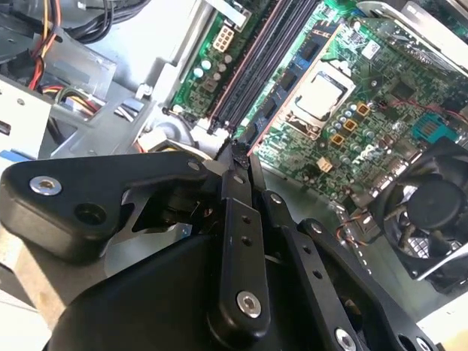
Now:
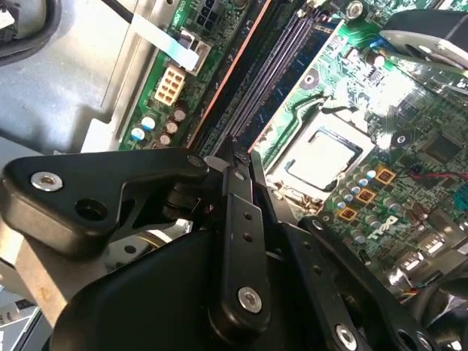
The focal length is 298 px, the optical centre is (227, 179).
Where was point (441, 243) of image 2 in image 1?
[404, 167]
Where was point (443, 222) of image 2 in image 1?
[405, 149]
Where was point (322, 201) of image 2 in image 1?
[319, 129]
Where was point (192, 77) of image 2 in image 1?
[237, 34]
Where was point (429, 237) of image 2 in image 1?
[396, 162]
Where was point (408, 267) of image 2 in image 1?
[381, 187]
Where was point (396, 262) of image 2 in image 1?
[373, 183]
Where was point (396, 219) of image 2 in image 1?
[373, 147]
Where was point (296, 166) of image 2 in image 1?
[302, 101]
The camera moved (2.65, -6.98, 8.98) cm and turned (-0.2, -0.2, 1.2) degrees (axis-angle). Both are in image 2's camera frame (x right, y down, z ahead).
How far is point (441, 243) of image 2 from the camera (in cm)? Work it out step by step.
In image 1: (404, 167)
Lens distortion: small
With the camera's turn undone = (404, 167) rotated by (0.2, 0.2, -1.2) degrees = (405, 162)
Parallax in y = 162 - 243 = -81 px
Pixels from centre = 162 - 179 = -17 px
Depth = (focal length * move down - pixels from centre * move ahead) / parallax = (298 * (-6.98) - (-17) * 8.98) / (-81) = (-2080.04 - (-152.66)) / (-81) = -1927.38 / (-81) = 23.8 cm
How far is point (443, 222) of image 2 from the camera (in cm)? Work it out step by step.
In image 1: (405, 149)
Lens distortion: small
With the camera's turn undone = (405, 149) rotated by (0.2, 0.2, -1.2) degrees = (406, 144)
Parallax in y = 144 - 222 = -78 px
Pixels from centre = 144 - 179 = -35 px
Depth = (focal length * move down - pixels from centre * move ahead) / parallax = (298 * (-6.98) - (-35) * 8.98) / (-78) = (-2080.04 - (-314.3)) / (-78) = -1765.74 / (-78) = 22.6 cm
